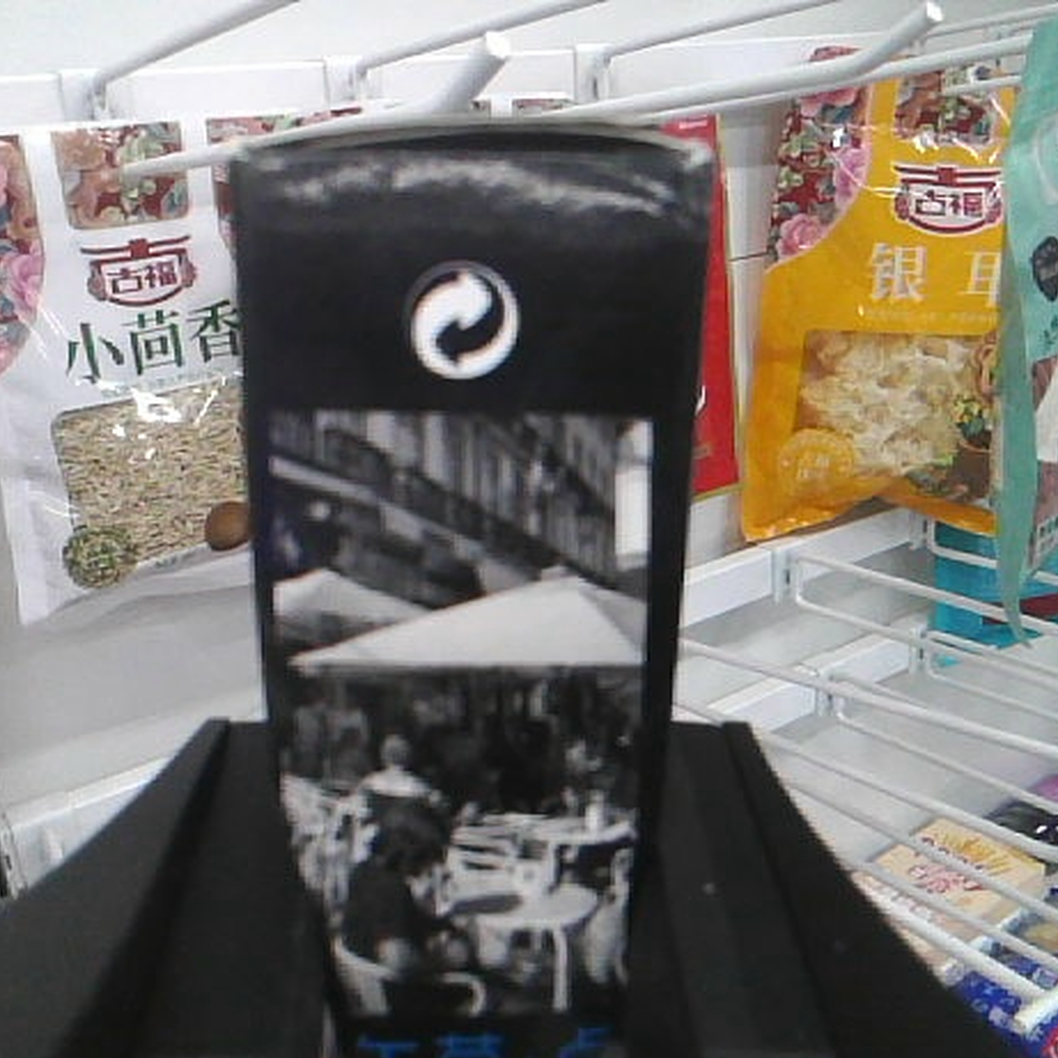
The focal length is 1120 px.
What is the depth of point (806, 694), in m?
0.762
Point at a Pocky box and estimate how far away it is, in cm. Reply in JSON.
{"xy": [471, 299], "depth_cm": 7.3}
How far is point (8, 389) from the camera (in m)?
0.408
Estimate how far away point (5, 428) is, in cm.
41.2
